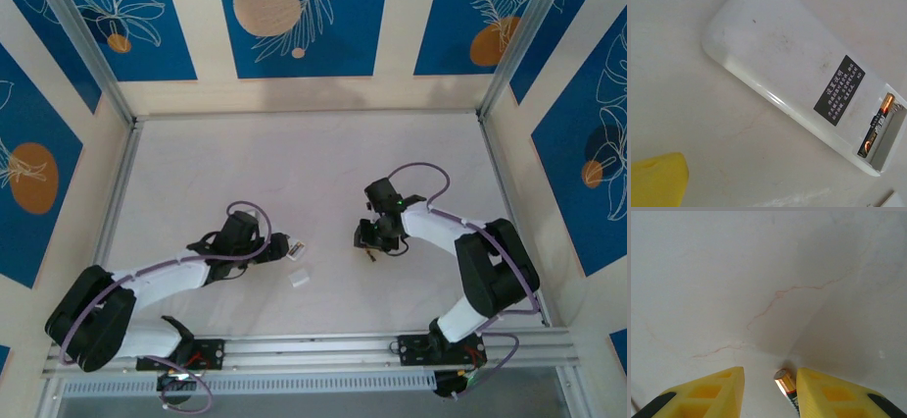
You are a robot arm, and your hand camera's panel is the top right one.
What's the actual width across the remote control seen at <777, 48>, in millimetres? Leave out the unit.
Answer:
49
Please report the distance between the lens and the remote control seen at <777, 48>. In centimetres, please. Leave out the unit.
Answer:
11.2
